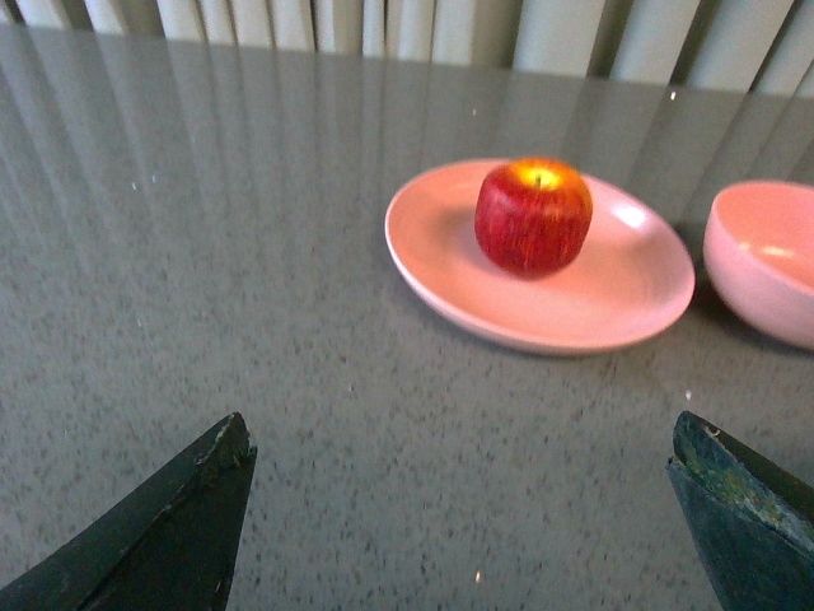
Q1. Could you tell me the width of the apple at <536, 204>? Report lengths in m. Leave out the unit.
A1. 0.065

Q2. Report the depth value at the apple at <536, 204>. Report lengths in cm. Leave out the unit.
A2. 27.8

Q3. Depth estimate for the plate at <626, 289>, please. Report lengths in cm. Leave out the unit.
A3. 32.0

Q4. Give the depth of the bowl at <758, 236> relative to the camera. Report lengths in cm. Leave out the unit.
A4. 35.2

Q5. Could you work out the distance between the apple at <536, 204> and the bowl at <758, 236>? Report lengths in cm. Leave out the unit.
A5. 19.0

